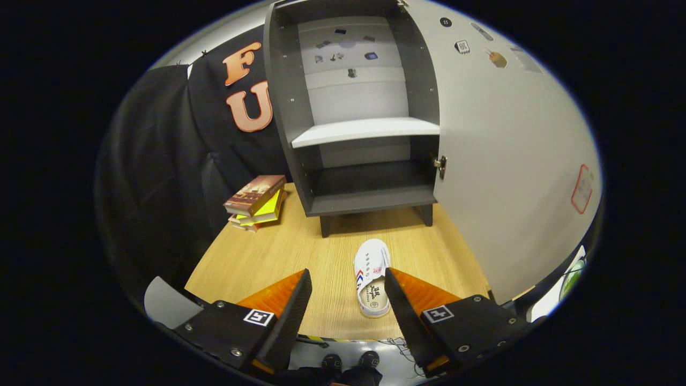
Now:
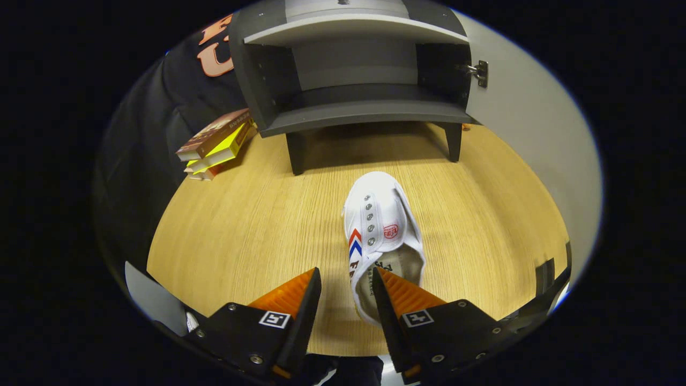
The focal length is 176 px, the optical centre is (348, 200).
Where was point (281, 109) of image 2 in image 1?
[314, 193]
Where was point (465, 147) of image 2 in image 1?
[438, 213]
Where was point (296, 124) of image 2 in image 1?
[328, 211]
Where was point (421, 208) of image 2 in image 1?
[400, 258]
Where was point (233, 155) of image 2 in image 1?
[276, 217]
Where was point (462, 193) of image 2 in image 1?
[430, 248]
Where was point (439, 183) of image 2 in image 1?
[415, 242]
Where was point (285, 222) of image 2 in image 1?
[319, 266]
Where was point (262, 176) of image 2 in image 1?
[299, 235]
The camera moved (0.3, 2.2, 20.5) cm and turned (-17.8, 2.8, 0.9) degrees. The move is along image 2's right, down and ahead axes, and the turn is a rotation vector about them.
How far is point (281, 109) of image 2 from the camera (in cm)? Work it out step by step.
Match in image 1: (314, 193)
Lens distortion: too large to triangulate
Depth by eye: about 27.5 cm
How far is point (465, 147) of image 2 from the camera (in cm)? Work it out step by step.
Match in image 1: (438, 213)
Lens distortion: too large to triangulate
Depth by eye: about 35.2 cm
